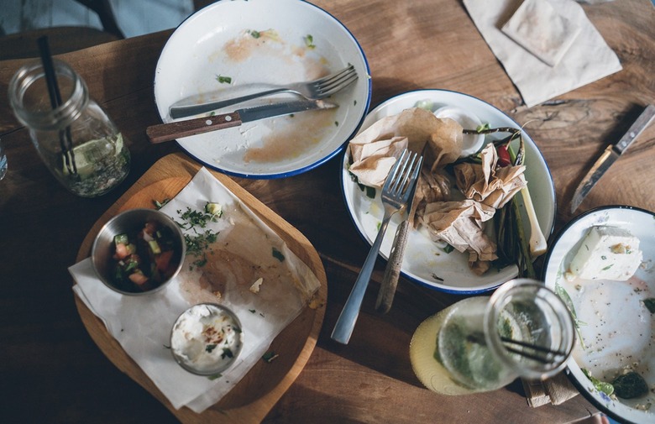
<question>Ignore everything else; how wide is the plate of leftovers at 454,189? Use mm. Use a full sentence.</question>
<answer>From the image, the width of the plate of leftovers at 454,189 is estimated at 238 mm.</answer>
<question>Ignore everything else; how wide is the plate with food scraps at 421,242? Use mm. Use a full sentence.</question>
<answer>From the image, the width of the plate with food scraps at 421,242 is estimated at 229 mm.</answer>
<question>How far away from the viewer does the knife with wooden handle at 231,118 sit? Use mm. Use a full sentence.</question>
<answer>The knife with wooden handle at 231,118 appears at a camera distance of 724 mm.</answer>
<question>how long the metal fork at 390,205 is? Use mm. Use a full sentence.</question>
<answer>Physically, the metal fork at 390,205 is about 207 mm in length.</answer>
<question>Work out how long the knife with wooden handle at 231,118 is. Use mm. Use a full sentence.</question>
<answer>End to end, the knife with wooden handle at 231,118 spans about 198 mm.</answer>
